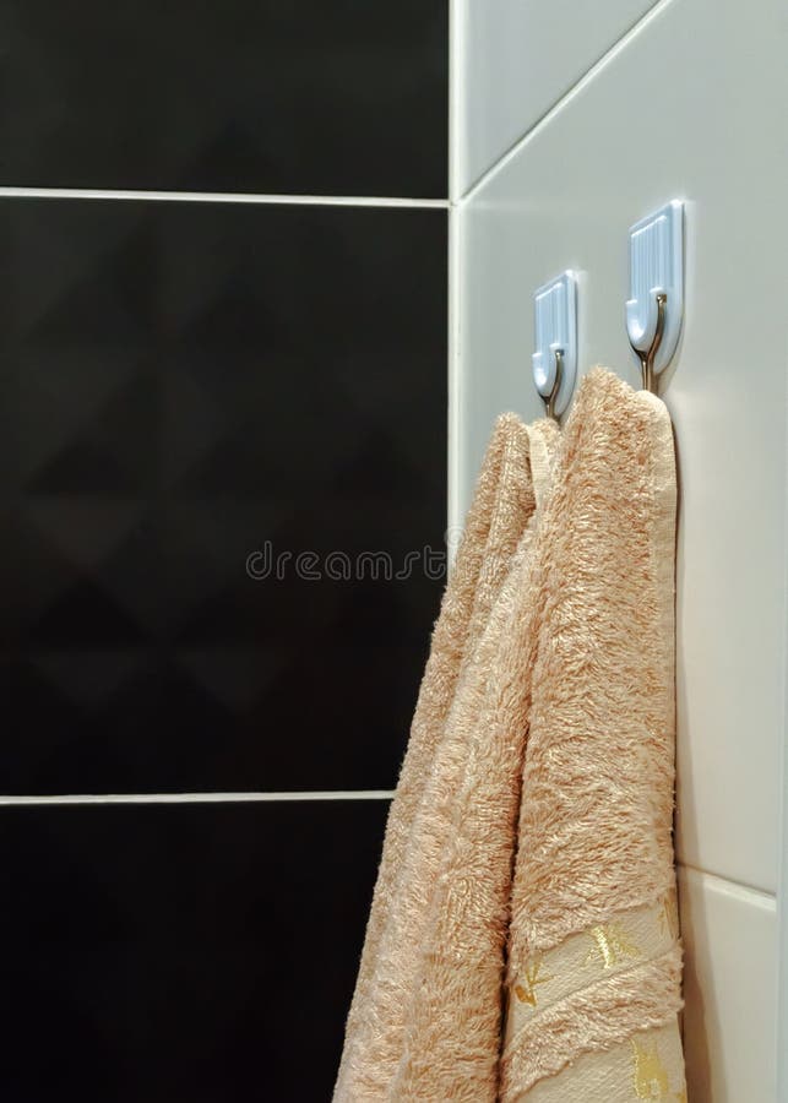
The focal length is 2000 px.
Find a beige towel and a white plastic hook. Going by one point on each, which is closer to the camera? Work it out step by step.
Beige towel: at (418, 769), depth ≈ 85.6 cm
White plastic hook: at (656, 288), depth ≈ 71.7 cm
Comparison: 71.7 < 85.6
Closer to the camera: white plastic hook
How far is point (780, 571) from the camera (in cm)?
63.9
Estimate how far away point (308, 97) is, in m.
1.100
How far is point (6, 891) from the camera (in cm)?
108.9
